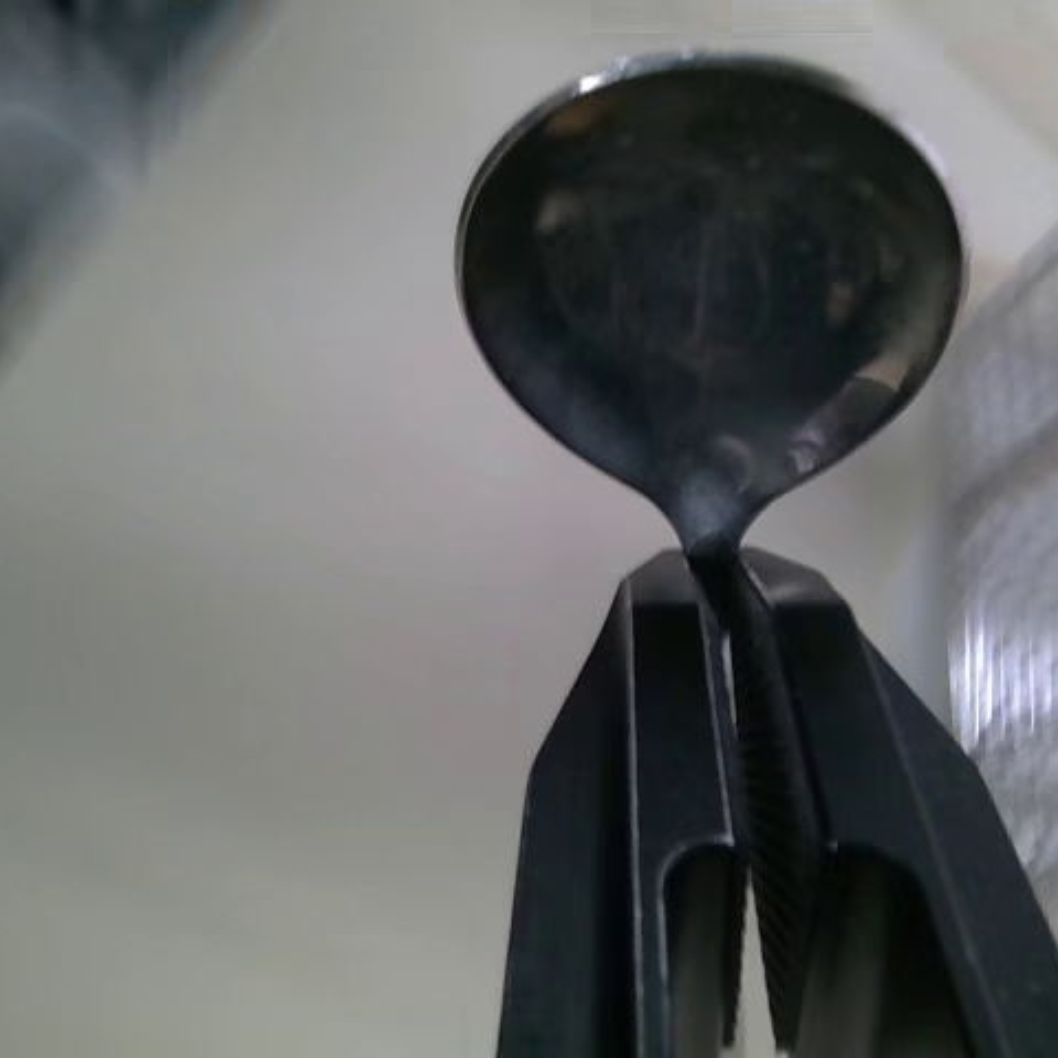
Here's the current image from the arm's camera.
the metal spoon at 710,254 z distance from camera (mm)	89
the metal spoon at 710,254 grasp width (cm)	4.7
